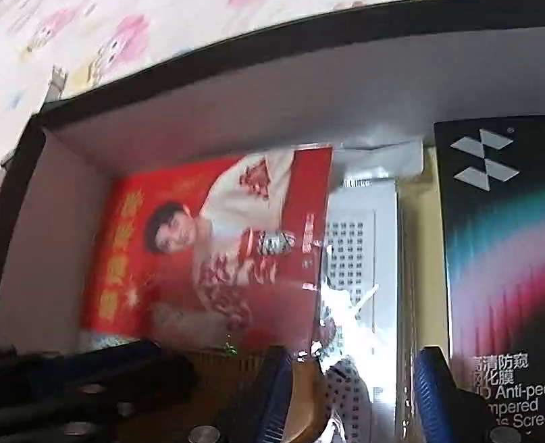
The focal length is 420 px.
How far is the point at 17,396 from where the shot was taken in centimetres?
10.8

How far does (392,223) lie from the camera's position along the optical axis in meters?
0.15

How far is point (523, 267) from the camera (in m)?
0.12

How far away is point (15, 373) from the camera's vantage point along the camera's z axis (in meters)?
0.11

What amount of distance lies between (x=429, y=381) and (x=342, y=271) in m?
0.06

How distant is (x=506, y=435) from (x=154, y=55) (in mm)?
300

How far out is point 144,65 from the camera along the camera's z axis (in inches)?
10.91

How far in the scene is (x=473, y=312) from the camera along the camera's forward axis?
11.8 centimetres

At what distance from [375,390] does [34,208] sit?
6.97 inches

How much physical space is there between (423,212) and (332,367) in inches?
2.62

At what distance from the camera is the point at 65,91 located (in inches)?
12.19

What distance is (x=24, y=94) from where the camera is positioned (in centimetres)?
34.8

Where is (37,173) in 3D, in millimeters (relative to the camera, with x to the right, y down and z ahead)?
(-121, -26, 187)

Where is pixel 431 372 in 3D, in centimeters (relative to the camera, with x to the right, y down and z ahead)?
(4.1, 4.0, 9.8)

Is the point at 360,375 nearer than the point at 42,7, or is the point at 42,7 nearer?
the point at 360,375

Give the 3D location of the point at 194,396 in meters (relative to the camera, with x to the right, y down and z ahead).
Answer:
(-0.032, 0.066, 0.148)

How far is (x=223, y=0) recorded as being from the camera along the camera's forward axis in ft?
0.91

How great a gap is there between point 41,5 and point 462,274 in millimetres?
532

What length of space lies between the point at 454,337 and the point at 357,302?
0.04 metres
